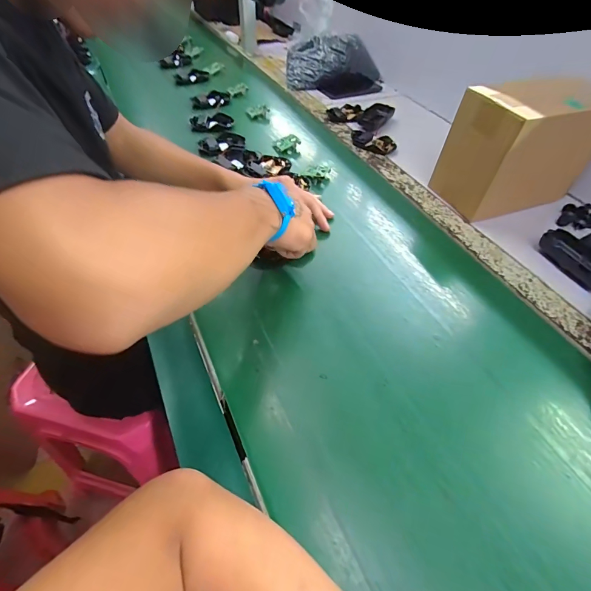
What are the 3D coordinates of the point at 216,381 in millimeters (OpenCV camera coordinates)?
(-85, 93, 375)

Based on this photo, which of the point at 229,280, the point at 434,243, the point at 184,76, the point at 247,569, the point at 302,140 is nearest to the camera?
the point at 247,569

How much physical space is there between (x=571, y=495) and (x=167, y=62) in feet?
4.12

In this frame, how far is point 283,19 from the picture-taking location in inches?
55.76

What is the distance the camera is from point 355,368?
0.39m

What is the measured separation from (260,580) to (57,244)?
0.23 metres

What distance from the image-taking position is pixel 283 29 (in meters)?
1.33

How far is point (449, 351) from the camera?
415 mm

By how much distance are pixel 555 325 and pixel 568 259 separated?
142 millimetres

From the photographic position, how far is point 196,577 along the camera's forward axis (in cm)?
21.1

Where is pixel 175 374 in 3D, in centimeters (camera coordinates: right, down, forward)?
(-12.7, 8.3, 36.9)

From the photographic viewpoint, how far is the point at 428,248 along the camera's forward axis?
524 millimetres

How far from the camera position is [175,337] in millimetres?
400

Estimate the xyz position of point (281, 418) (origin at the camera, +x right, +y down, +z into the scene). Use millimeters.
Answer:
(-14, 129, 365)

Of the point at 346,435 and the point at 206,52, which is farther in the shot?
the point at 206,52

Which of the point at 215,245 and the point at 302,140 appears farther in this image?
the point at 302,140

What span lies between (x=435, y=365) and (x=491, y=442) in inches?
3.61

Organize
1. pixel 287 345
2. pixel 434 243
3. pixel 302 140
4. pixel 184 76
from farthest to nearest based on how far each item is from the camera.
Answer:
pixel 184 76 → pixel 302 140 → pixel 434 243 → pixel 287 345

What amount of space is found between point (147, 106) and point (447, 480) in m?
1.06

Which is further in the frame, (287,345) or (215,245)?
(287,345)

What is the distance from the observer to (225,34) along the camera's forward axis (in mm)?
1203

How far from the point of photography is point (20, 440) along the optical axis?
976mm

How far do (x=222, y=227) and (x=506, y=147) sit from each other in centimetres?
44.0
